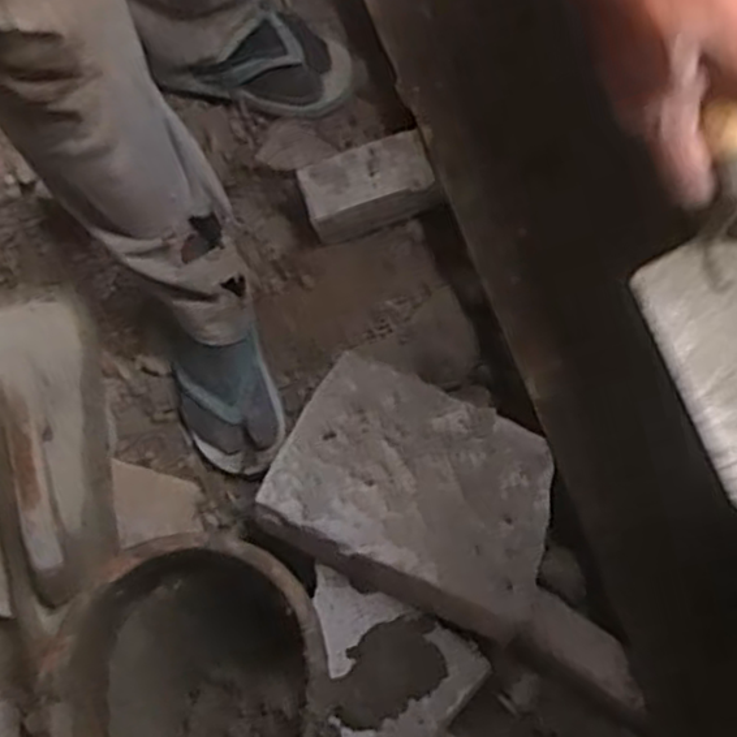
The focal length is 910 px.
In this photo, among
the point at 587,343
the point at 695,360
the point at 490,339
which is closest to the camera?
the point at 695,360

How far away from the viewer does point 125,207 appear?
0.869 m

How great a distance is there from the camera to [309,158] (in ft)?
3.602

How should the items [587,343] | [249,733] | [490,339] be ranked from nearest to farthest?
[249,733], [587,343], [490,339]

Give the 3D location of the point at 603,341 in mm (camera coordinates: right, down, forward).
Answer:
(233, -25, 899)

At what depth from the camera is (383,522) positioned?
33.19 inches

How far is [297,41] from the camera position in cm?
108.5

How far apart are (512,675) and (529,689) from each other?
2.2 cm

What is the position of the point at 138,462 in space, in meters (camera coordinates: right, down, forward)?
(-0.247, 0.105, 1.001)

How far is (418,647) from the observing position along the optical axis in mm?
839

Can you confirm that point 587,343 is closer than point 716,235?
No

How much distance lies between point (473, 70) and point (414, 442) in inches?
15.24

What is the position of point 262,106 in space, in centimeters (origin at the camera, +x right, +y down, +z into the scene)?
(-11.9, -29.7, 111.4)

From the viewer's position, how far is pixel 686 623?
822mm

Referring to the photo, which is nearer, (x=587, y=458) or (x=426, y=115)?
(x=587, y=458)

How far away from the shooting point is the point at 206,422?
1006 mm

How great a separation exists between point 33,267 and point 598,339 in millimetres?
641

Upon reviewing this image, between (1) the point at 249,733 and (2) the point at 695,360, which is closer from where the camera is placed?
(2) the point at 695,360

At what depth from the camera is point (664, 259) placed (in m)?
0.458

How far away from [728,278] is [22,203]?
2.909ft

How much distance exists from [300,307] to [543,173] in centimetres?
30.7

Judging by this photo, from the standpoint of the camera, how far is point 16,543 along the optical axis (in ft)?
3.055

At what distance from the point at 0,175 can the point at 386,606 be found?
26.85 inches
